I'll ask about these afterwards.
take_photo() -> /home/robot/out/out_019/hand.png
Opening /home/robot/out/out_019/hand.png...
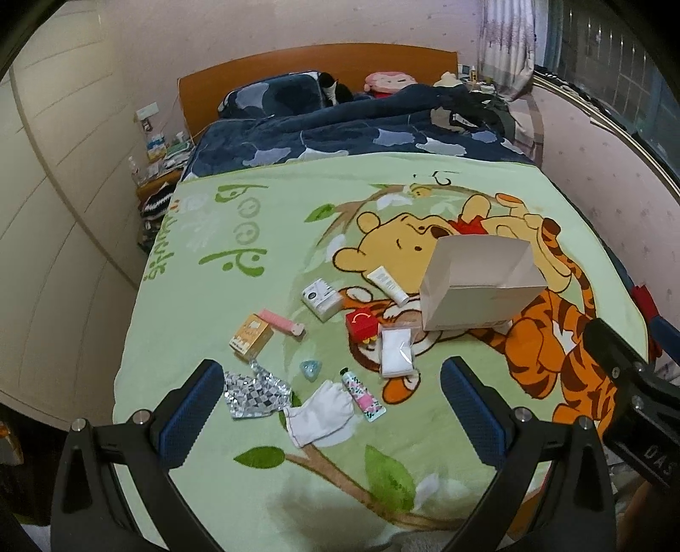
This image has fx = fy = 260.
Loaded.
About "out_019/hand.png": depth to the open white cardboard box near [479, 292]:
37cm
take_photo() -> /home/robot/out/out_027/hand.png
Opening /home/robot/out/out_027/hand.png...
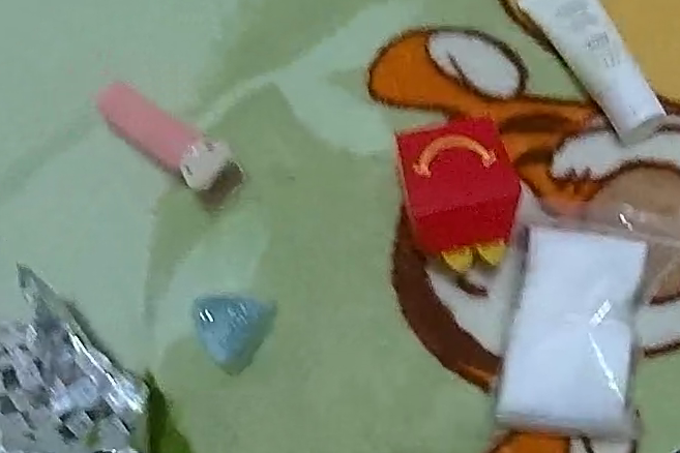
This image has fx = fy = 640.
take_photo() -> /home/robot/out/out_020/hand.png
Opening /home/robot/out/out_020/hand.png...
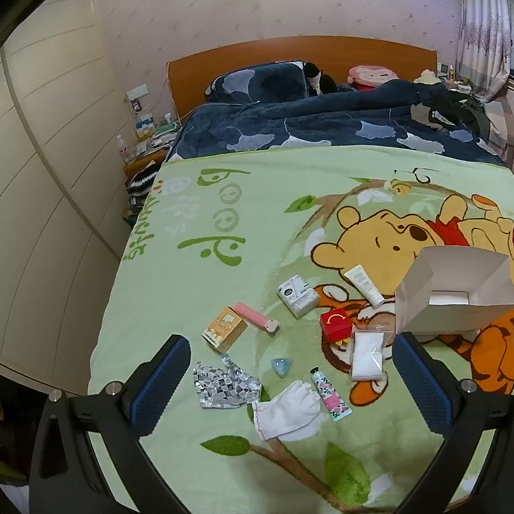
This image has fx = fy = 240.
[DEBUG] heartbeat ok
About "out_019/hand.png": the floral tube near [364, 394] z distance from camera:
44cm
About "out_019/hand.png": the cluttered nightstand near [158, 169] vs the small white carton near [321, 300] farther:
the cluttered nightstand
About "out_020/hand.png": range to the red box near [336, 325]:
44cm
